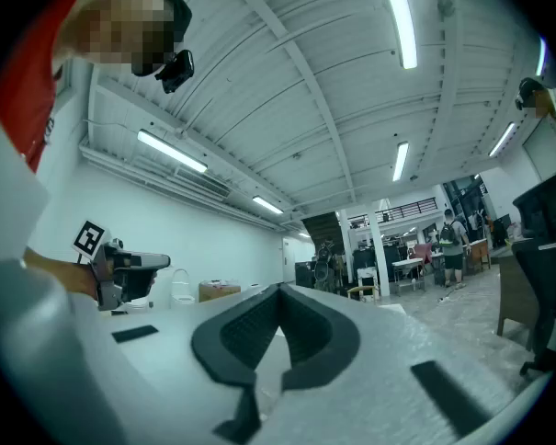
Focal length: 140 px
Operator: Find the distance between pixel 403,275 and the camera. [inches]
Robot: 115.2 inches
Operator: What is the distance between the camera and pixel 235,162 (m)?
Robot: 2.341 meters
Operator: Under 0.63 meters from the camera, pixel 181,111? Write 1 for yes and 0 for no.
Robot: 0
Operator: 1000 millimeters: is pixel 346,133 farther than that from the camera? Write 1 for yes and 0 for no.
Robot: 1
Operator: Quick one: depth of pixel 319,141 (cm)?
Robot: 202.1 centimeters
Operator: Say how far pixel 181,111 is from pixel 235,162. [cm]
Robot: 120.7 centimeters
